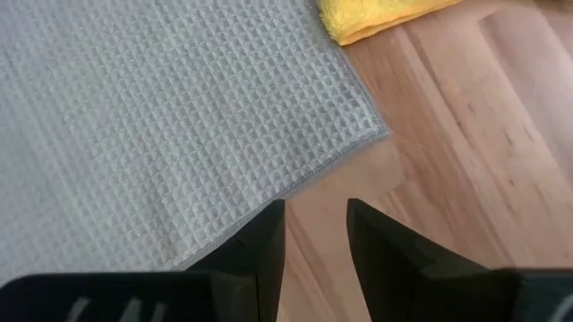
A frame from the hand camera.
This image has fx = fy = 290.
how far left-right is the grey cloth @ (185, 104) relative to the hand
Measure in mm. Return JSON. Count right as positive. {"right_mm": -81}
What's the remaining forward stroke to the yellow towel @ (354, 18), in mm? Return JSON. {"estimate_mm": 104}
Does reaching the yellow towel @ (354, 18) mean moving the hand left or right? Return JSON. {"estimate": "right"}
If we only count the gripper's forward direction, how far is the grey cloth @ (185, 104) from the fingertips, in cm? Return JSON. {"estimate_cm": 9.9}
